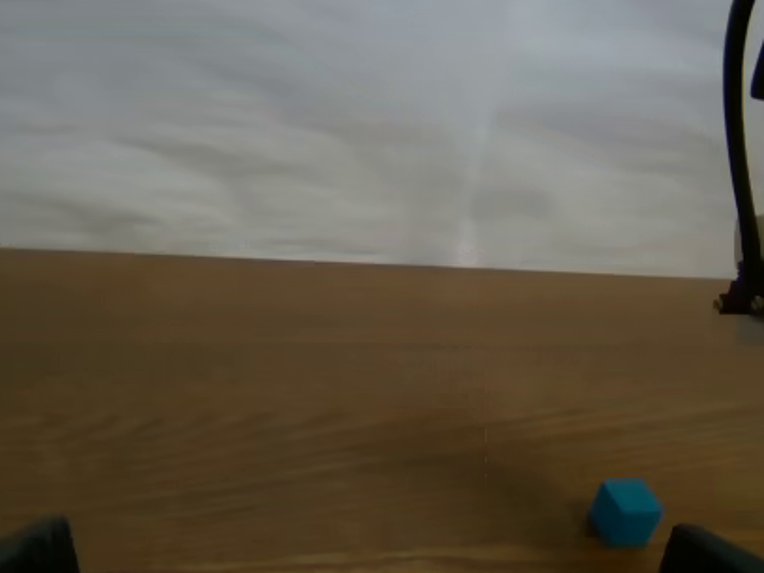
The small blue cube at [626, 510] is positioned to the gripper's right.
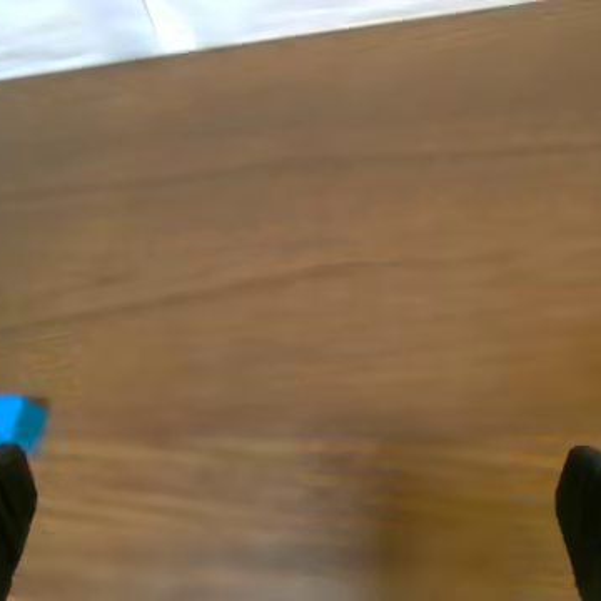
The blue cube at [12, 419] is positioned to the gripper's left.
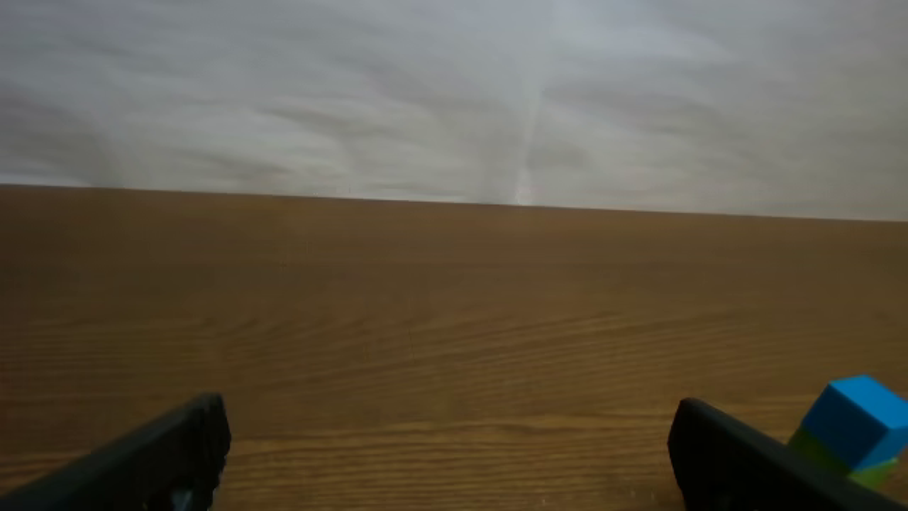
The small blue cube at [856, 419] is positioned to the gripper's right.
